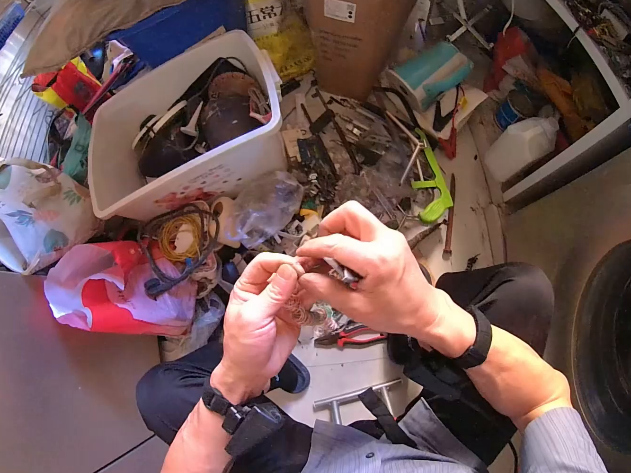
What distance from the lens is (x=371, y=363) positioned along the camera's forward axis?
74.7cm

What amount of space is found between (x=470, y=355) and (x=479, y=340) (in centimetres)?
1.8

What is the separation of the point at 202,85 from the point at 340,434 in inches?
36.57

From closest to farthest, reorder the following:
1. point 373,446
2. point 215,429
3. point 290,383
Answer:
point 215,429 < point 373,446 < point 290,383

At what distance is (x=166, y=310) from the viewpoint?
1.874ft

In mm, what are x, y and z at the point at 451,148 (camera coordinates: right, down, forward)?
(414, -274, 794)

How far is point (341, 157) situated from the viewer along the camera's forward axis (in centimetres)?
82.8

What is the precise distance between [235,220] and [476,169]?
736 millimetres

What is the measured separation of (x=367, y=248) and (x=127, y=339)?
2.598ft

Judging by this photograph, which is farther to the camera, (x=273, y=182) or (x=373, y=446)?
(x=273, y=182)

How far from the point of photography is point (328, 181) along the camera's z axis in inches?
31.20

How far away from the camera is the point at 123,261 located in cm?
46.6

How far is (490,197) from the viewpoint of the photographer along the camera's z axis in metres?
0.793

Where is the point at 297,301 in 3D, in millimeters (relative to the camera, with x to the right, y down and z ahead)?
(-17, 63, 281)

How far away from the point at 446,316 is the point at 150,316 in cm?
53.4

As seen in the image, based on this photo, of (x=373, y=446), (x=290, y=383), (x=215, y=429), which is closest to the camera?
(x=215, y=429)

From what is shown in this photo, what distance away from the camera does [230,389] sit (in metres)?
0.255

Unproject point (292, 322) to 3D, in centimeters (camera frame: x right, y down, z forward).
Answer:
(-2.3, 8.7, 28.8)

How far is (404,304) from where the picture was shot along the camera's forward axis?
231 millimetres

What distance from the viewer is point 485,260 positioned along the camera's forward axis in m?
0.741

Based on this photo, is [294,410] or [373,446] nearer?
[373,446]

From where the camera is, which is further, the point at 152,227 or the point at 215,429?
the point at 152,227

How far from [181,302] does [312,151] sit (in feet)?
1.859
